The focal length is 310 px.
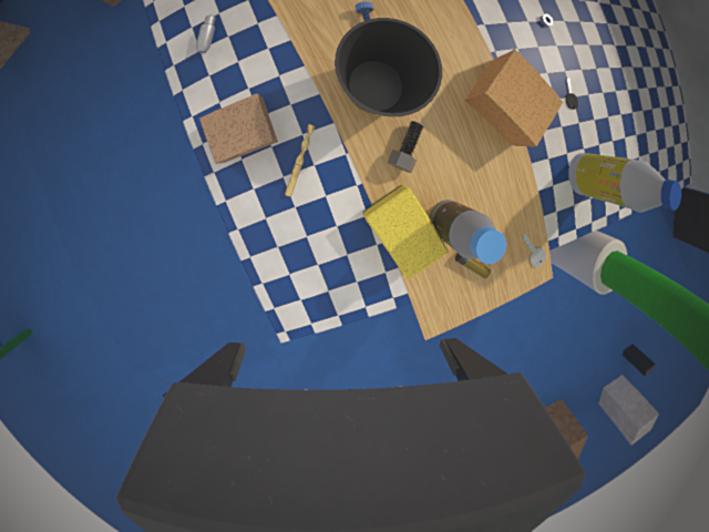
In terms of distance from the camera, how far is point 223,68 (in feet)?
0.895

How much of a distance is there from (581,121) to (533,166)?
11.4cm

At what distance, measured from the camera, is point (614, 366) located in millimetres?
1528

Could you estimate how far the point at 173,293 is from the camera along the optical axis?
1124 mm

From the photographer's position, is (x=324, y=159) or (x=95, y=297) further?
(x=95, y=297)

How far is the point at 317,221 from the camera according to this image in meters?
0.344

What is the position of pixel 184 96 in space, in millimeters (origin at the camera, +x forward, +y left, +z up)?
(279, 188, 194)

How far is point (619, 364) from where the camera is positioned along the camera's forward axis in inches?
60.30

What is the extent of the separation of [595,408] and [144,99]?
3.177m

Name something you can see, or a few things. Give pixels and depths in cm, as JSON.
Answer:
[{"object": "sponge", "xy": [406, 231], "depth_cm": 31.9}, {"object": "box", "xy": [238, 129], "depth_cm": 27.3}, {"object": "bolt", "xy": [407, 149], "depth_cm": 30.4}, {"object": "cup", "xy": [388, 67], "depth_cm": 28.5}, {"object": "battery", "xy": [473, 266], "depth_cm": 36.2}, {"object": "bottle", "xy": [468, 232], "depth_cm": 26.4}]

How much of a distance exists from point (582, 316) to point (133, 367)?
7.691 feet

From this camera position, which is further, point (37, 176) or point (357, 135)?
point (37, 176)

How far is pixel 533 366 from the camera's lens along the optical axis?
1.411m

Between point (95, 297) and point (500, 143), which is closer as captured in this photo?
point (500, 143)

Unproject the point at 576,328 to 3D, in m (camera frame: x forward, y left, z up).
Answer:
(1.357, -1.197, -0.327)

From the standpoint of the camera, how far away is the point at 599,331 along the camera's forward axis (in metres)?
1.392

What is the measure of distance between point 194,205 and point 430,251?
0.971 meters

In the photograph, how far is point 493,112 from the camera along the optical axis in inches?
11.15
